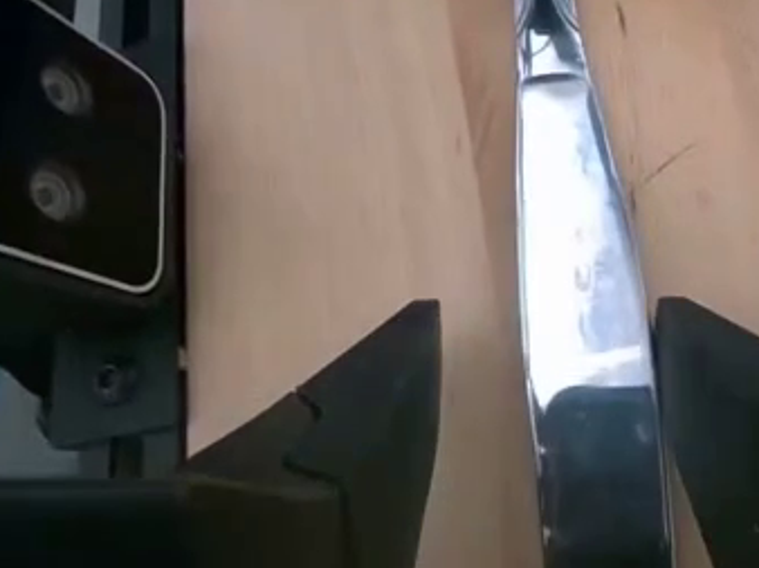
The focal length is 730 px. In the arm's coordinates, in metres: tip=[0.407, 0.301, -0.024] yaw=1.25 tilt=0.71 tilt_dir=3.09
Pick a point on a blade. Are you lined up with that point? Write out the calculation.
Blade: pixel (578, 245)
Going straight down, the gripper lands at: (559, 327)
Gap right in the picture ≈ 0.003 m
Gap up in the picture ≈ 0.013 m
Picture right, in the arm's axes = (cos(yaw), sin(yaw)) = (cos(1.25), sin(1.25)) = (0.315, 0.949)
Picture up, in the arm's axes = (-sin(yaw), cos(yaw)) = (-0.949, 0.315)
Move = gap right · picture right + gap up · picture up = 0.003 · (0.315, 0.949) + 0.013 · (-0.949, 0.315) = (-0.011, 0.007) m
New position = tip + move = (0.407, 0.301) + (-0.011, 0.007) = (0.396, 0.308) m
Length of the move = √((-0.011)² + 0.007²) = 0.013 m
Lined up (within 0.02 m)? 0.013 < 0.02, so yes
